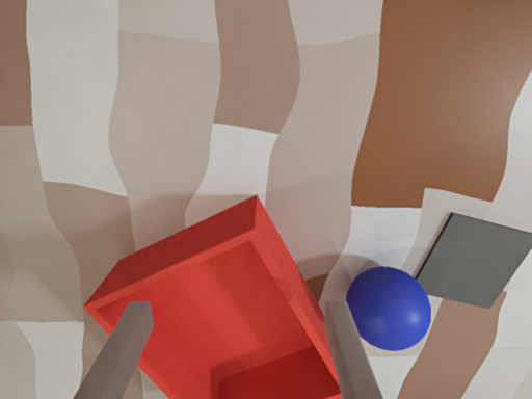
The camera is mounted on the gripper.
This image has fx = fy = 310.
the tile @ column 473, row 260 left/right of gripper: right
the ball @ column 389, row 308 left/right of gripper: right
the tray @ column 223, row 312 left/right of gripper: left
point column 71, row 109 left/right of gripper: left
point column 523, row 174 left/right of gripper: right
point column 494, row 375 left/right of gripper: right
